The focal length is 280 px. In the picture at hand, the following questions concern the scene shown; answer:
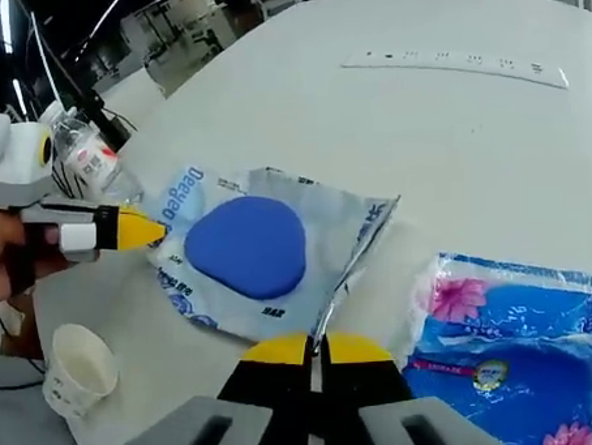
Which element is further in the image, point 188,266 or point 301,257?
point 188,266

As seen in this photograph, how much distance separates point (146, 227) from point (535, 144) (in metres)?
0.328

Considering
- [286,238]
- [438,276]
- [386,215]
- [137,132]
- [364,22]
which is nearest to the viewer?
[438,276]

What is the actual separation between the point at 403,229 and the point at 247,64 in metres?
0.469

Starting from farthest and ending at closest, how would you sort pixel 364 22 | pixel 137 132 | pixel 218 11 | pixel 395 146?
pixel 218 11
pixel 137 132
pixel 364 22
pixel 395 146

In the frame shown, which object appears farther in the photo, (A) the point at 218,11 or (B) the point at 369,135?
(A) the point at 218,11

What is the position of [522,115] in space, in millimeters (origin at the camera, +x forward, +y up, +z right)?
(170, 94, 202)

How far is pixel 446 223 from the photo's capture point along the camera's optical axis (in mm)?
154

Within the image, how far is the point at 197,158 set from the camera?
0.316 metres

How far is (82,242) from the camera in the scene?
166 millimetres

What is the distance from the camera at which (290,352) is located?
96mm

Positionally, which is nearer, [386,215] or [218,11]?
[386,215]

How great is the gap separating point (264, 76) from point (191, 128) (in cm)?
14.2

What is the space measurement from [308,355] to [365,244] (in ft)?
0.260

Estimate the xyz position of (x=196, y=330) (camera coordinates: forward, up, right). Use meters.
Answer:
(0.180, -0.079, -0.073)

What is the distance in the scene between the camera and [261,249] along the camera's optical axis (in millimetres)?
185

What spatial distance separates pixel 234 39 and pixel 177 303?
4.357 meters

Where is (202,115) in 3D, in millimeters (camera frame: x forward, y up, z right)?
(393, 167, -148)

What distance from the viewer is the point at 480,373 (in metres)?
0.094

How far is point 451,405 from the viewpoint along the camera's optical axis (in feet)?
0.306

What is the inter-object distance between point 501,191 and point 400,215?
0.075 meters

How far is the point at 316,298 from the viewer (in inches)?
6.10

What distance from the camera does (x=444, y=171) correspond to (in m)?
0.175
